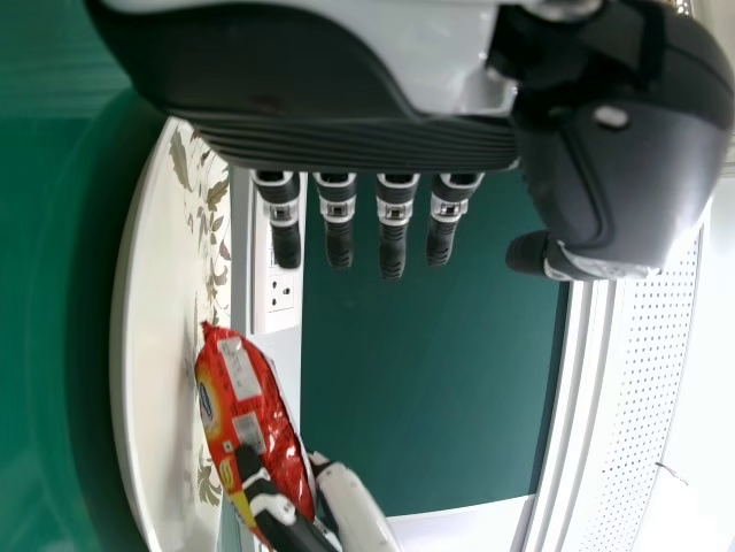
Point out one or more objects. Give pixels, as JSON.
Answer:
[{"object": "packet", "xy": [247, 404]}, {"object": "white socket strip", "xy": [279, 277]}]

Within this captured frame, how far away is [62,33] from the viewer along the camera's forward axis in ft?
0.260
